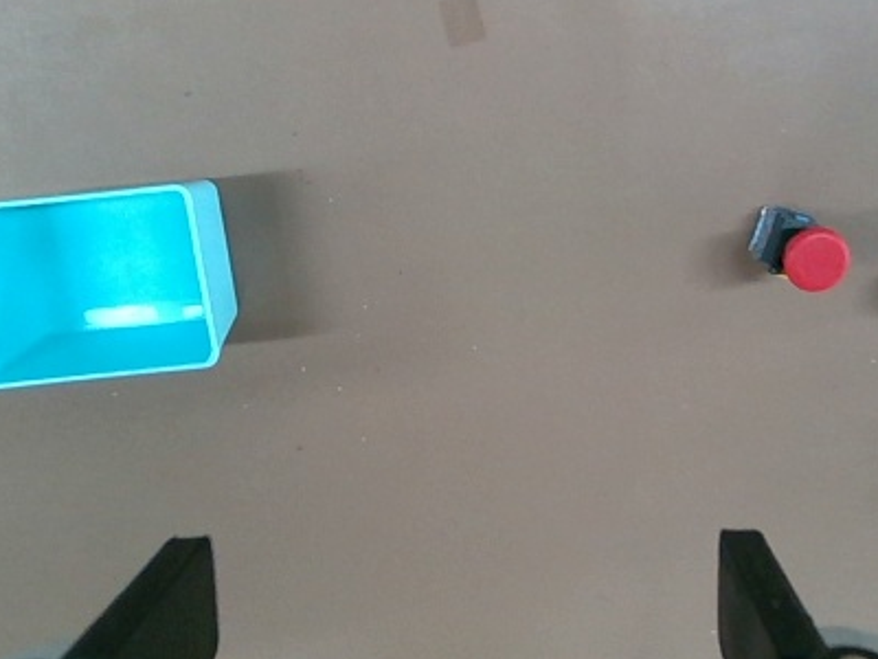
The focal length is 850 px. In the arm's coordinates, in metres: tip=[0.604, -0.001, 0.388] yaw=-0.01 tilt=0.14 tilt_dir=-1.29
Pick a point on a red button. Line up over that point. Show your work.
Red button: at (817, 253)
Where the gripper would land: (484, 194)
Gap right in the picture ≈ 0.194 m
Gap up in the picture ≈ -0.027 m
Picture right, in the arm's axes = (cos(yaw), sin(yaw)) = (cos(-0.01), sin(-0.01)) = (1.000, -0.010)
Picture up, in the arm's axes = (-sin(yaw), cos(yaw)) = (0.010, 1.000)
Move = gap right × picture right + gap up × picture up = 0.194 × (1.000, -0.010) + (-0.027) × (0.010, 1.000) = (0.194, -0.029) m
New position = tip + move = (0.604, -0.001) + (0.194, -0.029) = (0.798, -0.030) m
Length of the move = √(0.194² + (-0.029)²) = 0.196 m
Lined up to begin with (within 0.02 m)? 0.196 ≥ 0.02, so no
